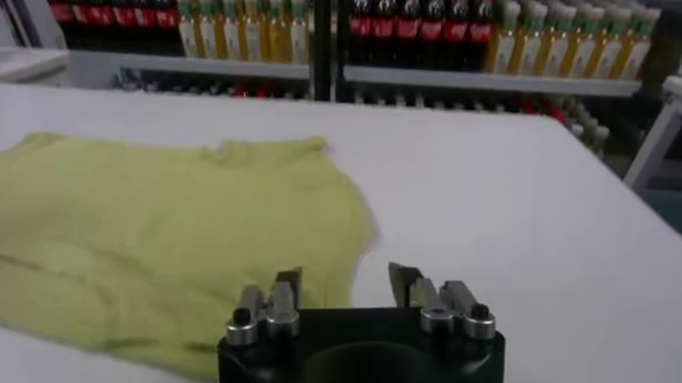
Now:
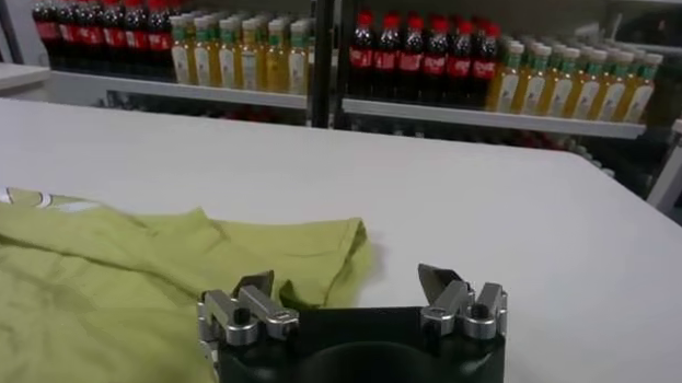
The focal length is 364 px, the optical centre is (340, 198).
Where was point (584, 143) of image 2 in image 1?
[582, 101]
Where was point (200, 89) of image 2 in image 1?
[208, 62]
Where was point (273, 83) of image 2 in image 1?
[276, 54]
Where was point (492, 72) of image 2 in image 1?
[488, 35]
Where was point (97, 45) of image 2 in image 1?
[109, 24]
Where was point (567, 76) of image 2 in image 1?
[563, 36]
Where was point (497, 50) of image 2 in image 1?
[494, 12]
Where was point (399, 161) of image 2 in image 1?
[387, 132]
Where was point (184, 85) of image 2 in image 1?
[192, 60]
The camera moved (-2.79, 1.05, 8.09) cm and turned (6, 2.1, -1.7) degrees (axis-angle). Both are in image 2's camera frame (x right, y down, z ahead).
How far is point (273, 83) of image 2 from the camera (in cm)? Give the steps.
Same point in image 1: (276, 54)
Lens distortion: small
Without the rotation = (276, 54) rotated by (-6, -2.1, 1.7) degrees = (268, 94)
Parallax in y = 94 − 83 = 11 px
Pixels from centre = 94 − 198 = -104 px
Depth = (focal length × move down − pixels from centre × move ahead) ÷ parallax = (364 × 1.05 − (-104) × 8.09) ÷ 11 = (382.2 − (-841.36)) ÷ 11 = 1223.56 ÷ 11 = 111.2 cm
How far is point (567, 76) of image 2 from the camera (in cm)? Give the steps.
Same point in image 1: (563, 36)
Lens distortion: small
Without the rotation = (563, 36) rotated by (-6, -2.1, 1.7) degrees = (541, 89)
Parallax in x = 541 − 567 = -26 px
Pixels from centre = 541 − 340 = 201 px
Depth = (focal length × move right − pixels from centre × move ahead) ÷ parallax = (364 × (-2.79) − 201 × 8.09) ÷ (-26) = (-1015.56 − 1626.09) ÷ (-26) = -2641.65 ÷ (-26) = 101.6 cm
